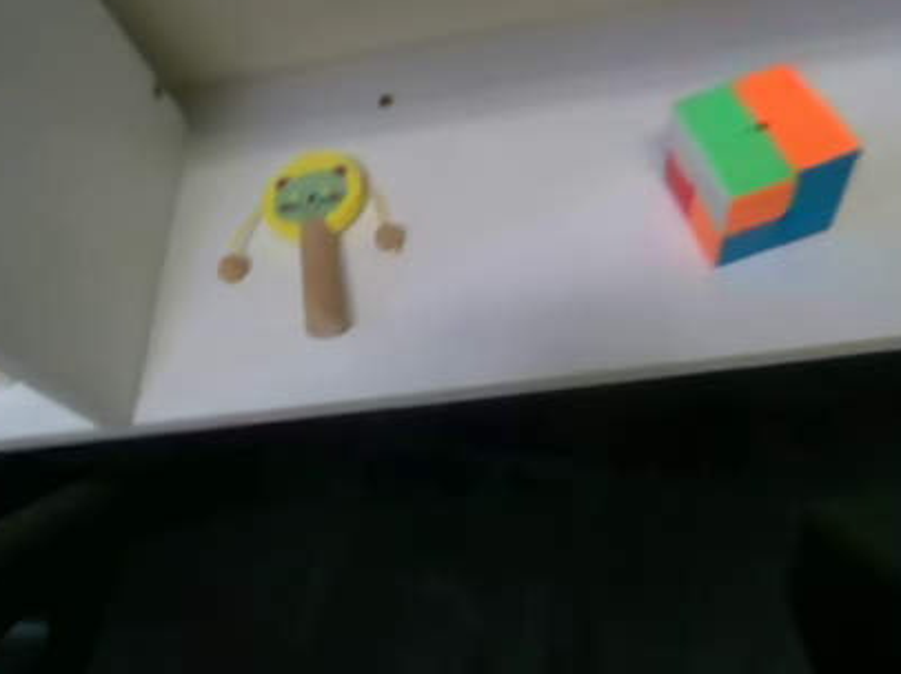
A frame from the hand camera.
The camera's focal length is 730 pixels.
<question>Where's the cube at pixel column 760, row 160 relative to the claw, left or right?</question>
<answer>right</answer>
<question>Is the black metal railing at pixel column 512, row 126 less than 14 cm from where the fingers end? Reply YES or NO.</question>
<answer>black metal railing not found</answer>
